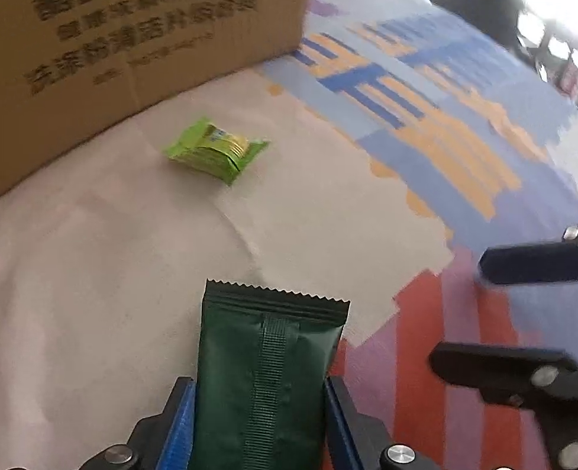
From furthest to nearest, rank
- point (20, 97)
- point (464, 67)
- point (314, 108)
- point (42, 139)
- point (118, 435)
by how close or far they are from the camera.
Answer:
point (464, 67)
point (314, 108)
point (42, 139)
point (20, 97)
point (118, 435)

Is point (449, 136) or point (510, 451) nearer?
point (510, 451)

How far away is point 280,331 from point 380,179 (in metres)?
0.097

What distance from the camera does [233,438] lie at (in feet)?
0.317

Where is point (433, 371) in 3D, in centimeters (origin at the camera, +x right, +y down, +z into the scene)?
(5.4, 4.7, 11.8)

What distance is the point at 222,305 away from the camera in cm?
11.9

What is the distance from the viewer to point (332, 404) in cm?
9.5

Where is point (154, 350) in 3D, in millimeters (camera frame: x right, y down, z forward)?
(-49, 41, 120)

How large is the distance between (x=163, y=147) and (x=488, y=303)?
0.173 meters

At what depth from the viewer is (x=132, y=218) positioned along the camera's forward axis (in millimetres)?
151

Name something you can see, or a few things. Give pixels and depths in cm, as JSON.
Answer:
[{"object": "patterned tablecloth", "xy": [38, 271], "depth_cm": 13.2}, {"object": "small light green snack", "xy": [219, 150], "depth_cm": 15.4}, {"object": "dark green snack packet", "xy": [263, 413], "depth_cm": 10.2}, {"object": "brown cardboard box", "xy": [97, 28], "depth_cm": 13.1}]

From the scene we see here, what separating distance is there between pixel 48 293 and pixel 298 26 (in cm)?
21.5

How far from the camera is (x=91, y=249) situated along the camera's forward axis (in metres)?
0.140

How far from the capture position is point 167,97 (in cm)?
19.5

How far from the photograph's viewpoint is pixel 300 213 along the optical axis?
0.159 m

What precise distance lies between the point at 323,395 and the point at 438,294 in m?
0.070

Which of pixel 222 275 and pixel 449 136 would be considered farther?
pixel 449 136

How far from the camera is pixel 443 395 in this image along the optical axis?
0.121 metres
